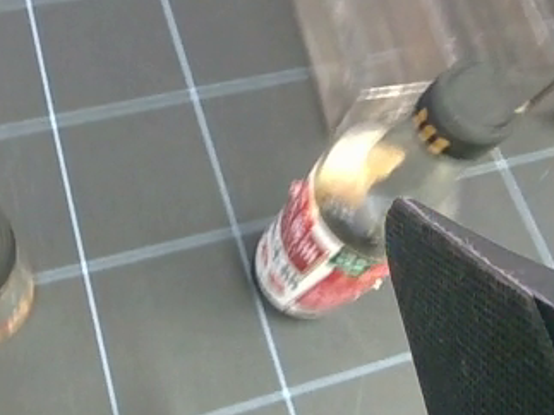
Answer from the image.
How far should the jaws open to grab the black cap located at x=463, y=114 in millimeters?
35mm
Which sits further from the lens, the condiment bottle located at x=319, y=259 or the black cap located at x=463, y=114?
The condiment bottle
